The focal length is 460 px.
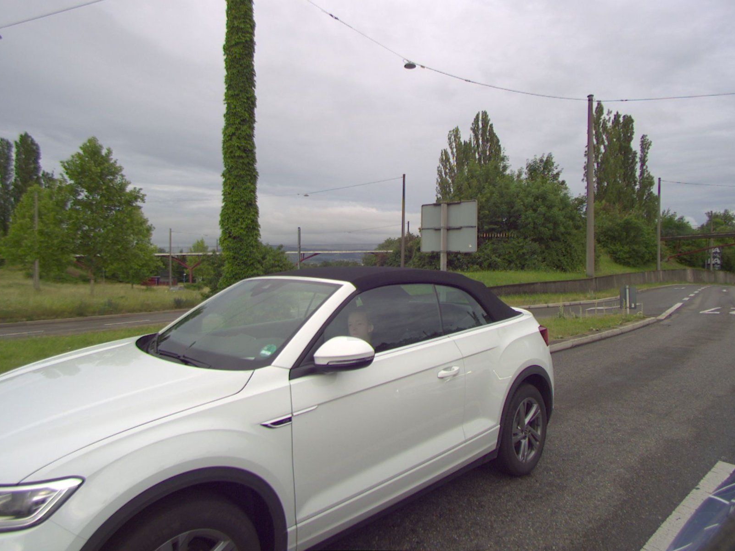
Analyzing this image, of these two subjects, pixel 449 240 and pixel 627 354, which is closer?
pixel 627 354

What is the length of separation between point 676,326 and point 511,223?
72.6 feet

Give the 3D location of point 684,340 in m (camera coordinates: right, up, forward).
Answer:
(7.04, -1.39, 10.31)

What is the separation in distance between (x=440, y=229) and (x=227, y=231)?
6.81m

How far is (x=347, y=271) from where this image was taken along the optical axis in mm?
2798

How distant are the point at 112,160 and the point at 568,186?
33.5 m

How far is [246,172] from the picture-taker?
14.2 m

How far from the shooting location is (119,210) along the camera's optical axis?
29.9 metres

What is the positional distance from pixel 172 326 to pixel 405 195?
134ft

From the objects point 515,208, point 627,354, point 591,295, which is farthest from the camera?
point 515,208

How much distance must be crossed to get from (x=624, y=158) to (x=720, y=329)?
251 ft

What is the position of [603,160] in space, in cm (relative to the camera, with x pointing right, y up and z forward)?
(3399, 1602, 6623)

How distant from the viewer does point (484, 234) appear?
34449 mm

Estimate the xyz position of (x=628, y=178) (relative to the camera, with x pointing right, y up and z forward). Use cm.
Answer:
(4430, 1580, 7826)

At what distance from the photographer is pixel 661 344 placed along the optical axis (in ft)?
32.1

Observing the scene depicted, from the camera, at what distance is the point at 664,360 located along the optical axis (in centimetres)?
792

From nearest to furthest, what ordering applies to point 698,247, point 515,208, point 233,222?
point 233,222, point 515,208, point 698,247

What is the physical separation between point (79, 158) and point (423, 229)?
25.0 metres

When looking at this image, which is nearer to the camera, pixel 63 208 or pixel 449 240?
pixel 449 240

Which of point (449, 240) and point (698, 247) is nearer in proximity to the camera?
point (449, 240)

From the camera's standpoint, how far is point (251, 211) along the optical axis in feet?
46.6

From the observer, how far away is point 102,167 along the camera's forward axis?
28.7m

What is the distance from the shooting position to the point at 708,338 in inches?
422
